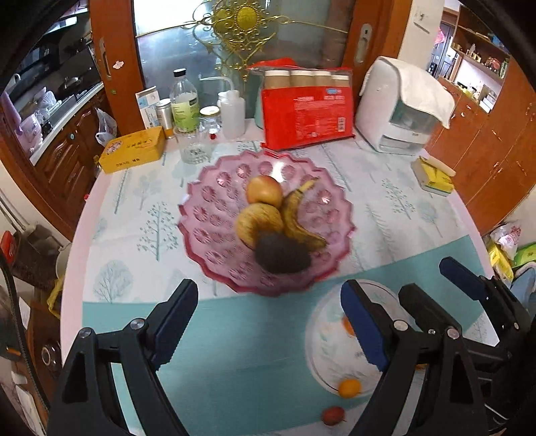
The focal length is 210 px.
Query: For a robot that picked up the spotted banana at (289, 217), which way would it carry it to reach the yellow tissue pack at (434, 176), left or right in the frame?
Result: Right
Query: If the robot picked up the brown pear at (258, 223), would it need to carry it left or right to reach the yellow box at (134, 151)?
Result: Left
Query: Direction in the image for moving the white appliance at (399, 107) to the white plate at (335, 356)? Answer up or down.
Result: Down
Query: Is the spotted banana at (289, 217) to the left or right of the white appliance at (399, 107) in the image?
Result: Left
Query: In the picture, would the dark avocado at (281, 253) be moved right or left to get to the white appliance at (399, 107)?
Result: Right
